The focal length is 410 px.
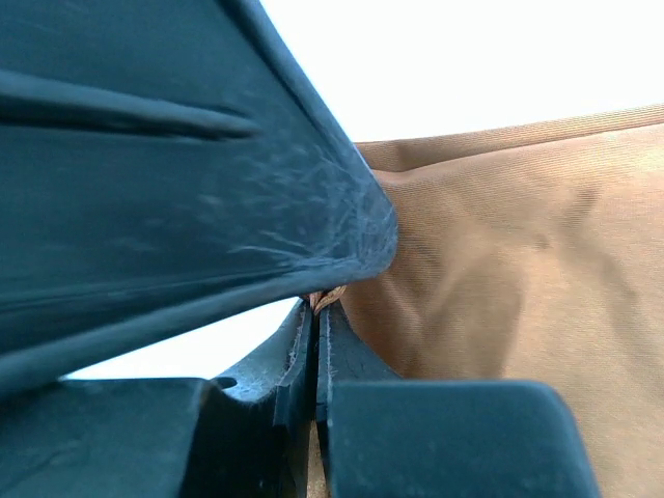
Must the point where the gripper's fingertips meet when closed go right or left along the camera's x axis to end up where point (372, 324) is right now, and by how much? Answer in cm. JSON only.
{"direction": "right", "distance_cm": 2.0}

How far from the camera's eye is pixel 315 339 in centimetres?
10.3

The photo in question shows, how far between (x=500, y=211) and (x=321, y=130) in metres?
0.09

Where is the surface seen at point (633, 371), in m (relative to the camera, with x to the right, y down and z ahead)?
(0.093, 0.037, 0.126)

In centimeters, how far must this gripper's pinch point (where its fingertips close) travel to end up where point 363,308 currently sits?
1.9

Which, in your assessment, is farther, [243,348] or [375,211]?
[243,348]

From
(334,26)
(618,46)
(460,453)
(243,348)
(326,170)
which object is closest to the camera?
(460,453)

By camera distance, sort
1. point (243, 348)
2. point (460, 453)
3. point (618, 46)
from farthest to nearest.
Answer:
1. point (243, 348)
2. point (618, 46)
3. point (460, 453)

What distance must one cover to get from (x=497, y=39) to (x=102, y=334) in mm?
147

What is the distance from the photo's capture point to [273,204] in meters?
0.06

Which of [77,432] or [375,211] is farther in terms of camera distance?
[375,211]

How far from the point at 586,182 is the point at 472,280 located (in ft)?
0.15

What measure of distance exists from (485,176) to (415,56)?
0.05m

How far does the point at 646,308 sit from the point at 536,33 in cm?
9.4

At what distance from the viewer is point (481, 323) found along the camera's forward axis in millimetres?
142

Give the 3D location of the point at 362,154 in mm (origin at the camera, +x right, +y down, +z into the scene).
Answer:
(11, -37, 156)

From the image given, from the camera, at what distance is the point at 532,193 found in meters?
0.13

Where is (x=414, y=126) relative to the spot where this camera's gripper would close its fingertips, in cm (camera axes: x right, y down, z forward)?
(3.5, -6.6, 0.2)

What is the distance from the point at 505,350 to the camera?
13.8 cm

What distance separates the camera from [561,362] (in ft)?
0.44

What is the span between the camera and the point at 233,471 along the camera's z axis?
4.2 cm

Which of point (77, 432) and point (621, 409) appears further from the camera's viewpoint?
point (621, 409)

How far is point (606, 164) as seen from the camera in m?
0.12

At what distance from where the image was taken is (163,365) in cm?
21.0

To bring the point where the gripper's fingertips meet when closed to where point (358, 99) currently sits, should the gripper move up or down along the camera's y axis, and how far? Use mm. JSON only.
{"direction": "up", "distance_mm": 79}

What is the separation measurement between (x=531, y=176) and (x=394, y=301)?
2.51 inches

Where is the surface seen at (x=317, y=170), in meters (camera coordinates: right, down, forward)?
(-0.003, -0.014, 0.068)
